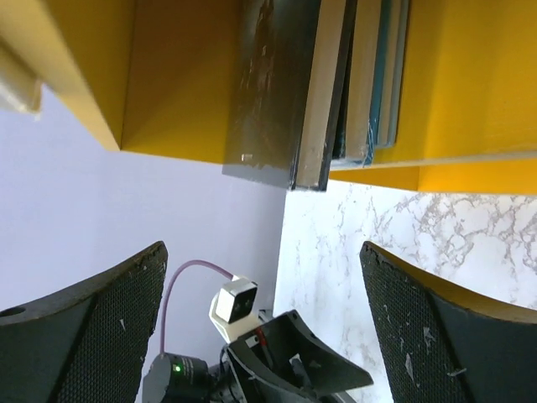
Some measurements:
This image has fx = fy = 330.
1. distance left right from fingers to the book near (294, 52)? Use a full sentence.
Taken left-right from the claw, the book near (294, 52) is located 1.6 cm to the right.
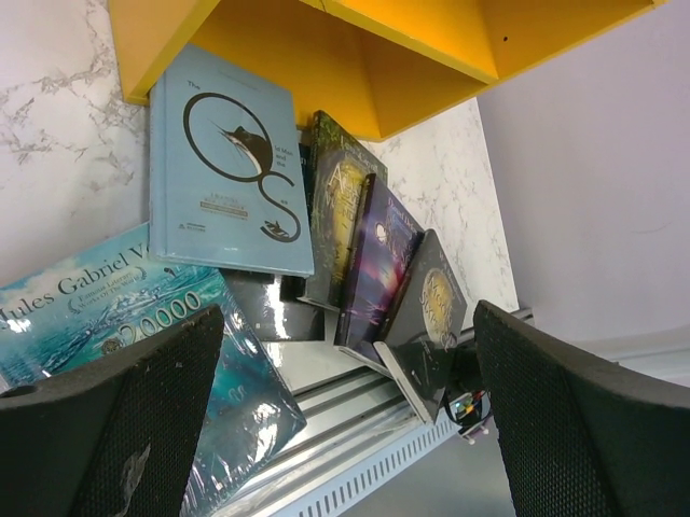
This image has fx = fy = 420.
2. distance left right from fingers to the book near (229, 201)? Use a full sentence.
Taken left-right from the claw, the book near (229, 201) is located 10.1 cm to the left.
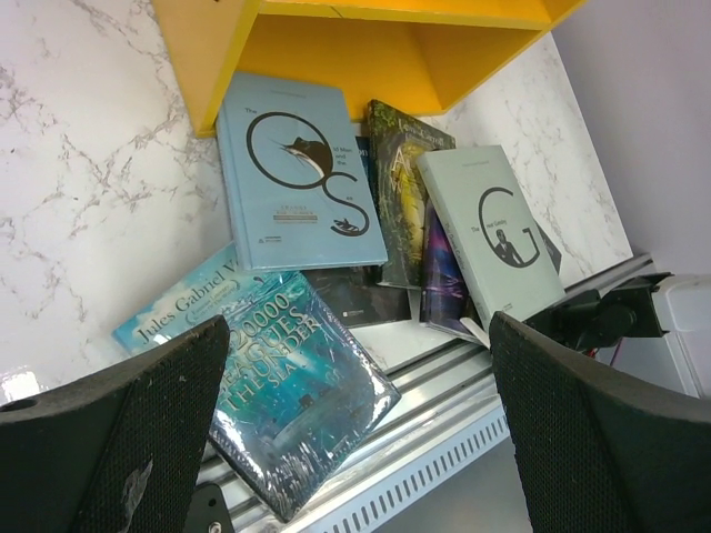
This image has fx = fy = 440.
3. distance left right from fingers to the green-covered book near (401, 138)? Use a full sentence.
Taken left-right from the claw, the green-covered book near (401, 138) is located 5.0 cm to the right.
